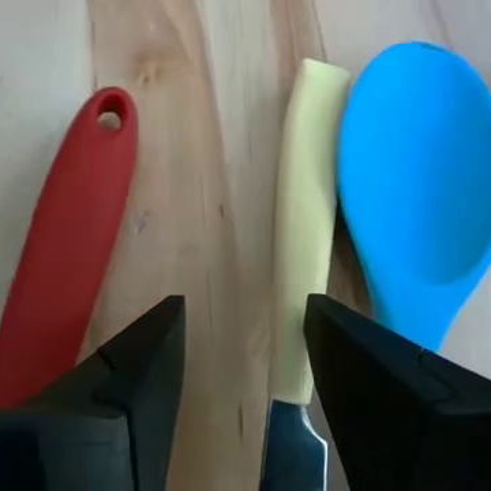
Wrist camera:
Query: Is the red handle at 83,197 closest to the left or right edge of the photo?
Result: left
Query: If the red handle at 83,197 were nudged slightly rightward in the image, would it get farther sideways from the blue spoon at 426,157?
Result: no
Query: If the blue spoon at 426,157 and the pale yellow handle at 307,162 were packed into a tray keeping their left-to-right order from the photo, which end would the blue spoon at 426,157 go in, right or left?
Result: right
